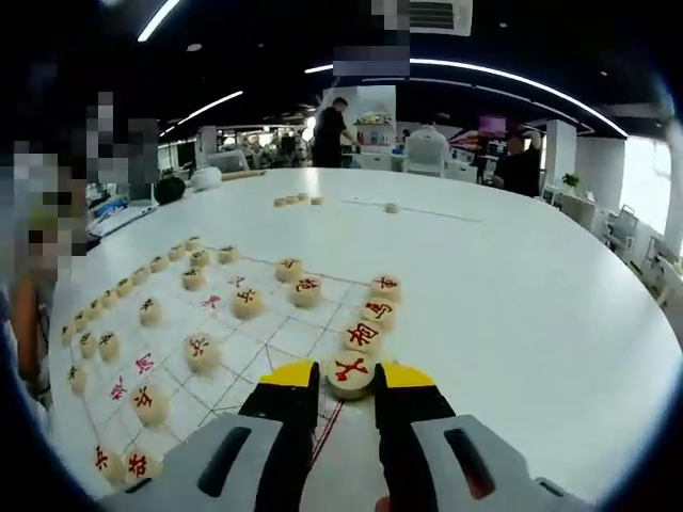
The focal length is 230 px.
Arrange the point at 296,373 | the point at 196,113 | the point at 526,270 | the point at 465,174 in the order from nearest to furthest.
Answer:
the point at 296,373 → the point at 526,270 → the point at 465,174 → the point at 196,113

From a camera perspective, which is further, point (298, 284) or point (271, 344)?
point (298, 284)

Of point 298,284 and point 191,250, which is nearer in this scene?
point 298,284

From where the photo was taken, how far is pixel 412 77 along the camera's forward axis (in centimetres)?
365.3

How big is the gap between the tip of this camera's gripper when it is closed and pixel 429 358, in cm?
4.5

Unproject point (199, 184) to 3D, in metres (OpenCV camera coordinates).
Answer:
(-0.594, -0.303, 0.742)

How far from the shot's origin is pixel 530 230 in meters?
0.345

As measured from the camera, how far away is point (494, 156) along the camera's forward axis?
2.383 metres

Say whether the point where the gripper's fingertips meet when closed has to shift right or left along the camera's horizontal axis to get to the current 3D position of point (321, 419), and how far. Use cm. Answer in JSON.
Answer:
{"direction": "left", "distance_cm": 2.4}

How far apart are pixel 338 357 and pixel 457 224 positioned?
0.322 meters

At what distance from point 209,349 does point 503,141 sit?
339.5cm

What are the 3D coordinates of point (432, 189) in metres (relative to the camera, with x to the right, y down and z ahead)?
(0.263, -0.209, 0.624)

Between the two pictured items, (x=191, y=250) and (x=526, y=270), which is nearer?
(x=526, y=270)

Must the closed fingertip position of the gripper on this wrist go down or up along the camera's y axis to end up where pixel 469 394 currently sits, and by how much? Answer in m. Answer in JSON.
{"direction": "down", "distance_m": 0.025}

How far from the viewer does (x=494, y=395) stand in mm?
96

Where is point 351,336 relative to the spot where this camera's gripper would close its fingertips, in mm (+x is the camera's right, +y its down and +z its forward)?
(-7, -6, 9)

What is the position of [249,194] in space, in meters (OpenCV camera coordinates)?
(-0.278, -0.184, 0.593)

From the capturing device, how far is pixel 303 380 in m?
0.085

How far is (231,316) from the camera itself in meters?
0.165

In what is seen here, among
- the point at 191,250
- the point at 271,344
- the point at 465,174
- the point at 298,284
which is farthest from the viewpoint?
the point at 465,174

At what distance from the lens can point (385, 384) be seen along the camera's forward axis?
0.270ft

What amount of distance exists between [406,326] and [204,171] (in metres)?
0.951

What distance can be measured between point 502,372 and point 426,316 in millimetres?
76

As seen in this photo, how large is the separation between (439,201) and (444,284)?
0.360 m

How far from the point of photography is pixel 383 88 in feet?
10.710

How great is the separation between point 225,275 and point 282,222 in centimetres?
16.2

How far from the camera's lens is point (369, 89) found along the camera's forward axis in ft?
11.026
